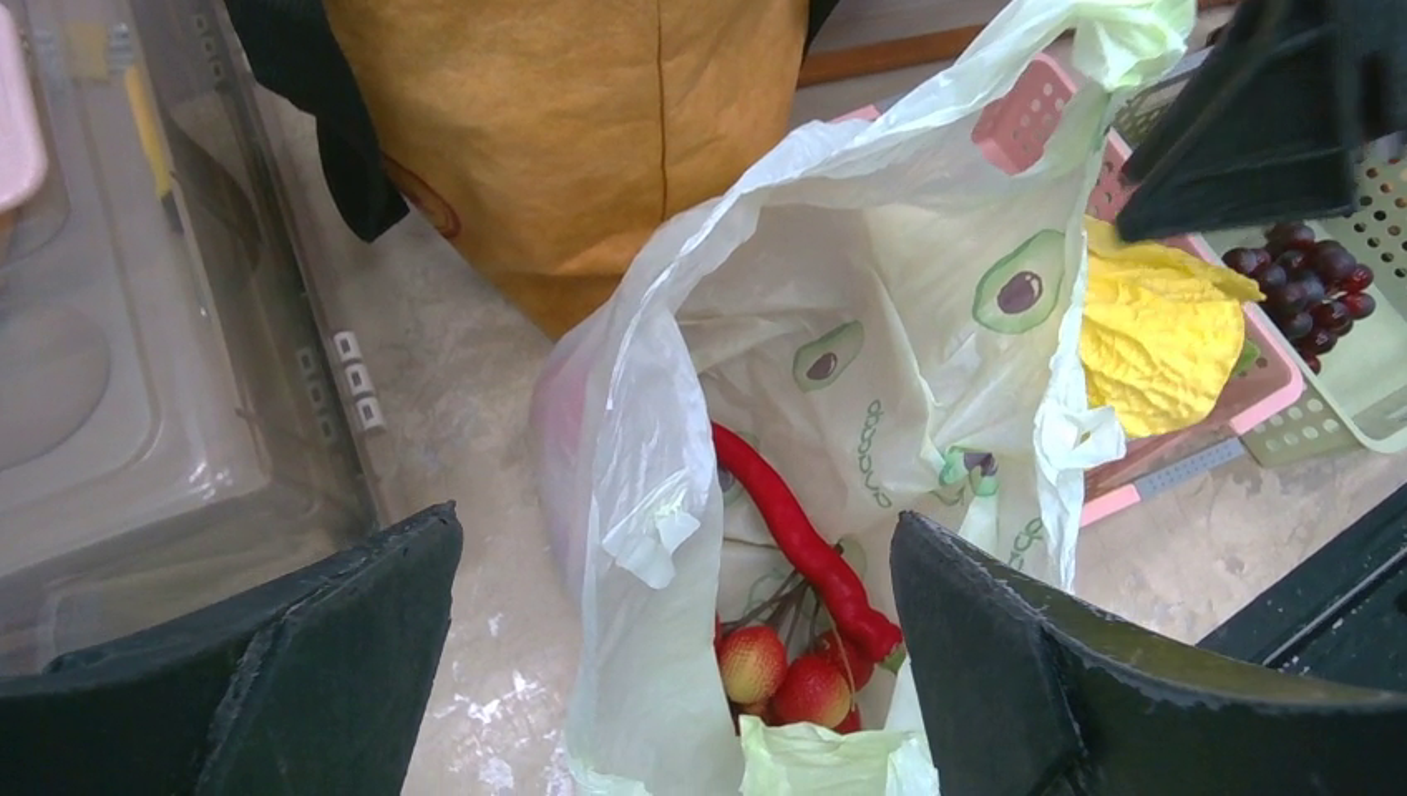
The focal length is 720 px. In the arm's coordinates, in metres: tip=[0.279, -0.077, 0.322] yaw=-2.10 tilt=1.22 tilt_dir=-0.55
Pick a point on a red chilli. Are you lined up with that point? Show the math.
Red chilli: at (808, 551)
Where the gripper would land if it went straight down: (673, 560)
Error right in the image ≈ 0.079 m
Error up in the image ≈ 0.041 m
Image right, in the arm's axes = (cos(yaw), sin(yaw)) = (cos(-2.10), sin(-2.10)) = (-0.505, -0.863)
Image up, in the arm's axes = (-sin(yaw), cos(yaw)) = (0.863, -0.505)
Move = error right × image right + error up × image up = 0.079 × (-0.505, -0.863) + 0.041 × (0.863, -0.505) = (-0.005, -0.089) m
Target = tip + move = (0.279, -0.077) + (-0.005, -0.089) = (0.274, -0.166) m
Length of the move = √((-0.005)² + (-0.089)²) = 0.089 m
Lined up (within 0.02 m)? 0.089 ≥ 0.02, so no
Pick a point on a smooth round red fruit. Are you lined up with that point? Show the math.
Smooth round red fruit: at (813, 695)
Where the gripper would land if it went straight down: (673, 560)
Error right in the image ≈ 0.076 m
Error up in the image ≈ -0.037 m
Image right, in the arm's axes = (cos(yaw), sin(yaw)) = (cos(-2.10), sin(-2.10)) = (-0.505, -0.863)
Image up, in the arm's axes = (-sin(yaw), cos(yaw)) = (0.863, -0.505)
Move = error right × image right + error up × image up = 0.076 × (-0.505, -0.863) + (-0.037) × (0.863, -0.505) = (-0.070, -0.047) m
Target = tip + move = (0.279, -0.077) + (-0.070, -0.047) = (0.209, -0.124) m
Length of the move = √((-0.070)² + (-0.047)²) = 0.084 m
Lined up (within 0.02 m)? 0.084 ≥ 0.02, so no
